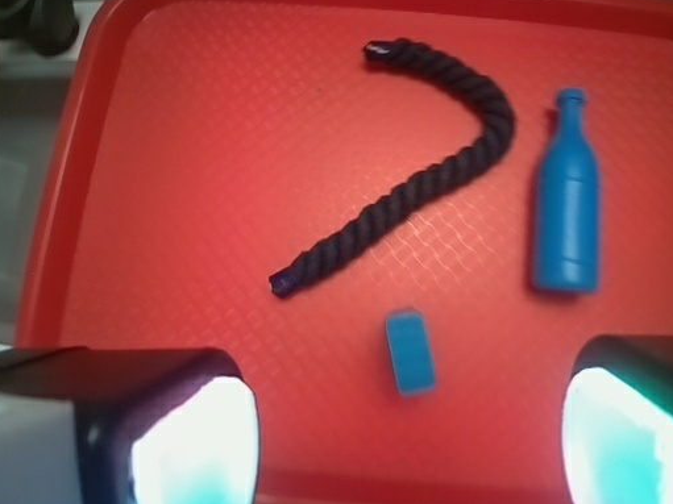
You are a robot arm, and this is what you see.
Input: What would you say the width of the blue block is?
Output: 0.6 inches
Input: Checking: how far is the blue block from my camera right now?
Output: 6.8 inches
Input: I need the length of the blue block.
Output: 1.2 inches
